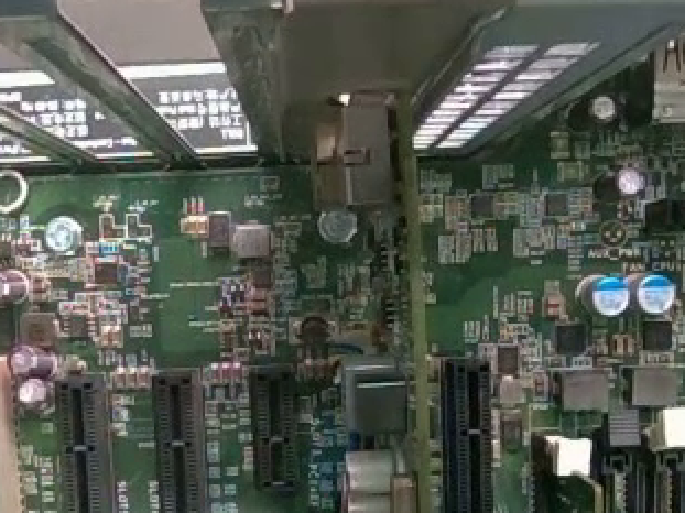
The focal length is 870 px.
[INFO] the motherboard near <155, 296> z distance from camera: 18.4cm.
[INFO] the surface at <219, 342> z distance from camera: 18.5cm.
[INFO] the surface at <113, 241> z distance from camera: 18.4cm.
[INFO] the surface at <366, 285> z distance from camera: 18.7cm.
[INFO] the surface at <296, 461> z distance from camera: 18.4cm.
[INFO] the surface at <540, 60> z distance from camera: 10.1cm.
